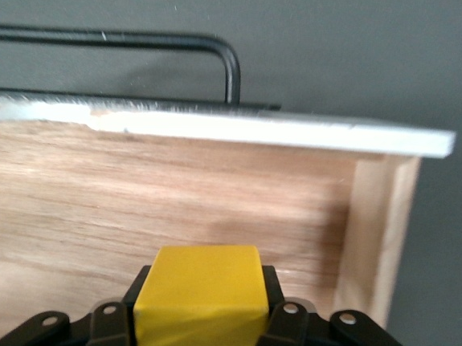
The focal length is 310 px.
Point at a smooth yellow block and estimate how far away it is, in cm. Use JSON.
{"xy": [201, 307], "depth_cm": 11.2}
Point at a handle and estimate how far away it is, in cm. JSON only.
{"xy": [74, 38], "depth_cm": 14.8}
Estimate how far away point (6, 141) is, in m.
0.193
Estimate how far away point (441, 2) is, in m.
0.259
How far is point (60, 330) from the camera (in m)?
0.107
